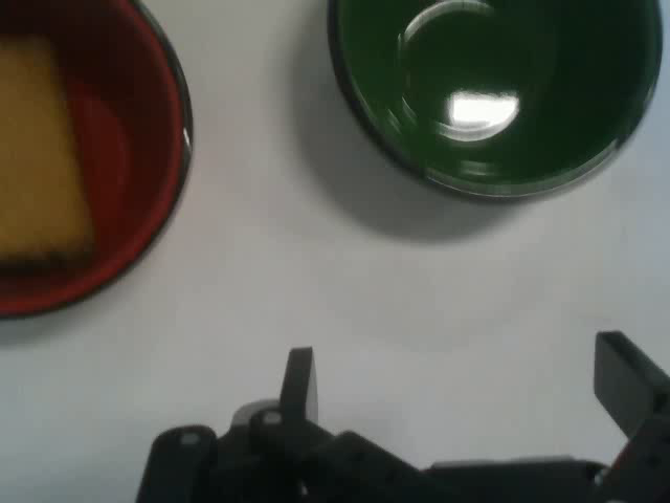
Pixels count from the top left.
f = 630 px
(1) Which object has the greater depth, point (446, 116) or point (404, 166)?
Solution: Point (446, 116).
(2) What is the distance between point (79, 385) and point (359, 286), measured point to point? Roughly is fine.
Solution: 15 cm.
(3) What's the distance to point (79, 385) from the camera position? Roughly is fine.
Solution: 32 cm.
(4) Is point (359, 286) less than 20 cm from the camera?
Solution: No.
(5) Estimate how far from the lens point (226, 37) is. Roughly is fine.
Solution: 33 cm.
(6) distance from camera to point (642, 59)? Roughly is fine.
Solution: 31 cm.
